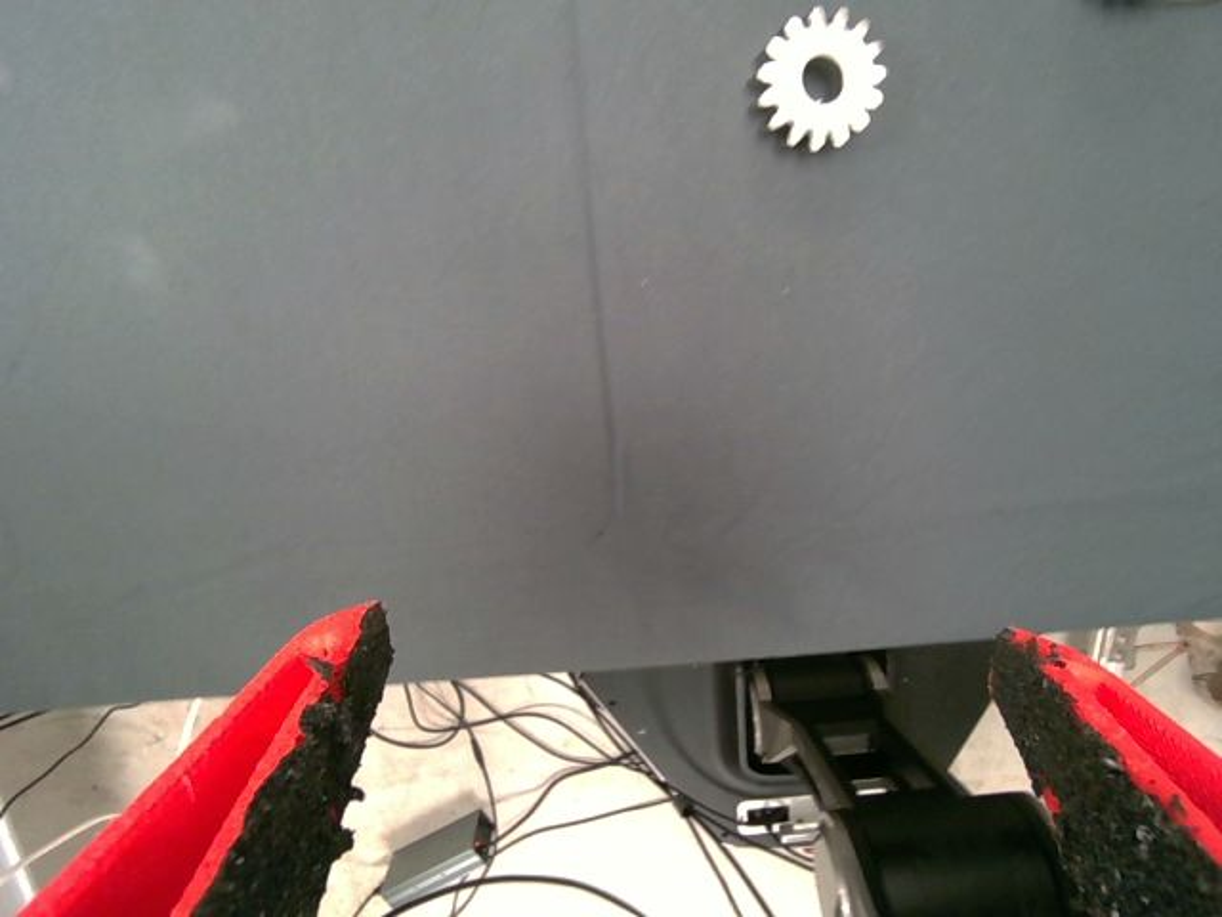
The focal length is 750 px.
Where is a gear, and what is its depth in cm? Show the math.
Position in the image: (825, 42)
Opposite edges: (763, 83), (885, 74)
Span in the image = √((885 − 763)² + (83 − 74)²) = 122 px
True span ≈ 4.3 cm
Depth = focal length × true span / span in the image = 750 × 4.3 / 122 = 26.4 cm
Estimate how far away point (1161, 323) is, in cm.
29.9
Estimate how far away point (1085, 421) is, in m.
0.311
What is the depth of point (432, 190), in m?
0.276
